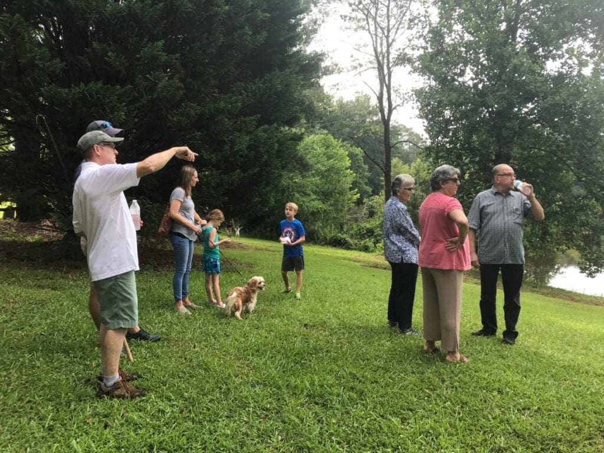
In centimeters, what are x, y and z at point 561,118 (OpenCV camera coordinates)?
(958, -400, 1392)

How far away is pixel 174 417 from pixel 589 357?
5.03 meters

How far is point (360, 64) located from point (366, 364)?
18.3 meters

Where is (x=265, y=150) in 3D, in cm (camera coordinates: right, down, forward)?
(-84, -176, 874)

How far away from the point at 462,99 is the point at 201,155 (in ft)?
37.0

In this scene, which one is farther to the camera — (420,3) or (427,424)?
(420,3)

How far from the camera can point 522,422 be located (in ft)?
9.46

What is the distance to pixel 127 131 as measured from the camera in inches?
298

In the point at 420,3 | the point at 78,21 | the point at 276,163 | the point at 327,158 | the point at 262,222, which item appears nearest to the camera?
the point at 78,21

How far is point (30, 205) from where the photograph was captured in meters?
6.99

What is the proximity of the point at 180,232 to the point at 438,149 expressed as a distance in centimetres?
1477

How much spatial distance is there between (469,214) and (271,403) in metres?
3.61

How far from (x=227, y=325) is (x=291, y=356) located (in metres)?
1.18

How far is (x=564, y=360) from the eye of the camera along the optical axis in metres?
4.39

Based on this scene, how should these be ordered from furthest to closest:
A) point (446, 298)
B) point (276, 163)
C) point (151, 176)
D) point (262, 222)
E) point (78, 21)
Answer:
1. point (262, 222)
2. point (276, 163)
3. point (151, 176)
4. point (78, 21)
5. point (446, 298)

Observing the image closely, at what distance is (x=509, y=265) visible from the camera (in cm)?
475

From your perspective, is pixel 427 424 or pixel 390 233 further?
pixel 390 233

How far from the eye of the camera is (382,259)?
21.7 metres

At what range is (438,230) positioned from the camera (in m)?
3.79

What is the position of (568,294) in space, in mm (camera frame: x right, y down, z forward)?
(11321, 2865, 15977)

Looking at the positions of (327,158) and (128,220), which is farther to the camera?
(327,158)

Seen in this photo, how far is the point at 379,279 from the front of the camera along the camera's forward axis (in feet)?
37.2

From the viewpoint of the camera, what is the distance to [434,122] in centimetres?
1633
